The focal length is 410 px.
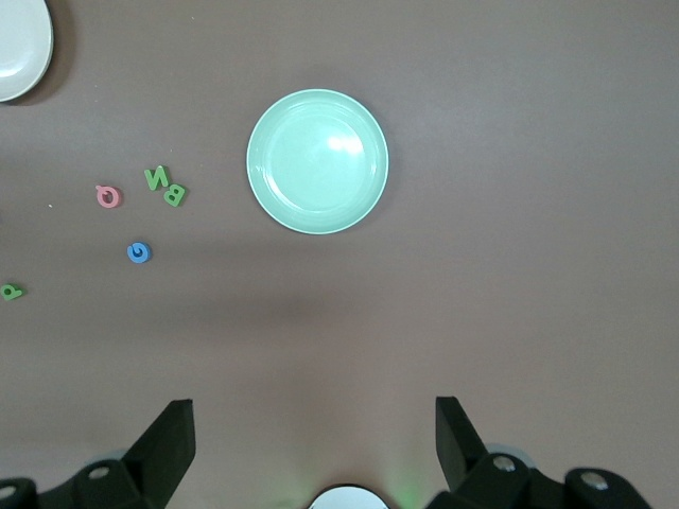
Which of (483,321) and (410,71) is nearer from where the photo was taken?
(410,71)

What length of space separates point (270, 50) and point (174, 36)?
13.6 cm

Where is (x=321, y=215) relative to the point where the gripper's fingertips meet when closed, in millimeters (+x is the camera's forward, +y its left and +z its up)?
(434, 18, 118)

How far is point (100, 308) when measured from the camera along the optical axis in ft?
2.139

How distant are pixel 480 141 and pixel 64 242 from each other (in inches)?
25.41

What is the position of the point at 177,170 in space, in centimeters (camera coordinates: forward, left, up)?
(60.4, 24.3, 12.7)

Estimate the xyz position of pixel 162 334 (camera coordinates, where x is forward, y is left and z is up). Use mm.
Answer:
(656, 287, -126)

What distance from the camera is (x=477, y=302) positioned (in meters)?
0.623

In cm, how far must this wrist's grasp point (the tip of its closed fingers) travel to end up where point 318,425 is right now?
55.7

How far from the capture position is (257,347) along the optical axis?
65.3cm

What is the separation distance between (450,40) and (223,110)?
0.330m

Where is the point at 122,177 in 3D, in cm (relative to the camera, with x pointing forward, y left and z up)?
(61.0, 32.8, 11.8)

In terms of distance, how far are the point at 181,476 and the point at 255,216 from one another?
50.2 cm

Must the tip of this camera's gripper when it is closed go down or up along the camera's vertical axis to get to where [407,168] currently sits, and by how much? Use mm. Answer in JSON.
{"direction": "up", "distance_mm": 186}

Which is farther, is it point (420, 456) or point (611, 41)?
point (420, 456)

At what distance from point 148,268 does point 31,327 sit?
229mm

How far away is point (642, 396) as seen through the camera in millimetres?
641

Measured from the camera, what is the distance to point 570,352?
63.2cm

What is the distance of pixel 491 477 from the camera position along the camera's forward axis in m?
0.099

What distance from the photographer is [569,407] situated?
0.650m

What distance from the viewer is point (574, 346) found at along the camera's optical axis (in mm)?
630

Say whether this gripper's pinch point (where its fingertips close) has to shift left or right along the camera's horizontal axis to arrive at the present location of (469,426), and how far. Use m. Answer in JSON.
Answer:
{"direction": "right", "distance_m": 0.049}

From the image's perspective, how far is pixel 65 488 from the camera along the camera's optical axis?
4.02 inches

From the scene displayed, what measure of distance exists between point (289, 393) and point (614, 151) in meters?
0.607

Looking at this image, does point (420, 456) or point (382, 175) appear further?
point (420, 456)
